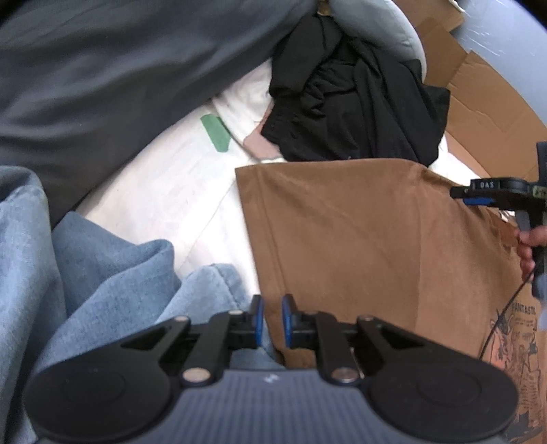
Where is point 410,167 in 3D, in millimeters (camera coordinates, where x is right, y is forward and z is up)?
(150, 239, 78)

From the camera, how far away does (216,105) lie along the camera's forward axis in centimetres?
26.4

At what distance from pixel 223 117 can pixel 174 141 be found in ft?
0.21

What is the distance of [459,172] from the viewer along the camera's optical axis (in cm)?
33.2

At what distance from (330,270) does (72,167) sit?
0.23 metres

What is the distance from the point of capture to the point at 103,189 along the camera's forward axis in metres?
0.21

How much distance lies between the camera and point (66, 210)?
0.592ft

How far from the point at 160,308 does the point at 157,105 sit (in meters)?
0.19

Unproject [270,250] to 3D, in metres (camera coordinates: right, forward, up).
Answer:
(-0.002, 0.199, -0.009)

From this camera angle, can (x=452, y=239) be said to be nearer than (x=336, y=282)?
No

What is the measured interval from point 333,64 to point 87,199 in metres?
0.32

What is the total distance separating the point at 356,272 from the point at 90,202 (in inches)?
10.11

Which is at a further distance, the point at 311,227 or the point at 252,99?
the point at 252,99

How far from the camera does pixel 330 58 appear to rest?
0.865ft

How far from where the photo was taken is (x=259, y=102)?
0.878 feet

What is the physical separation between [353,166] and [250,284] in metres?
0.14

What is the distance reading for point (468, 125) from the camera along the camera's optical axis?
0.41 meters

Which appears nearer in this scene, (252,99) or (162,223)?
(162,223)

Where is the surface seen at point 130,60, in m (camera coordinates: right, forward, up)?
(-0.116, 0.140, 0.145)

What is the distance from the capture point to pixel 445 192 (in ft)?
0.91

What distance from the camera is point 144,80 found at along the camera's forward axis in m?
0.17
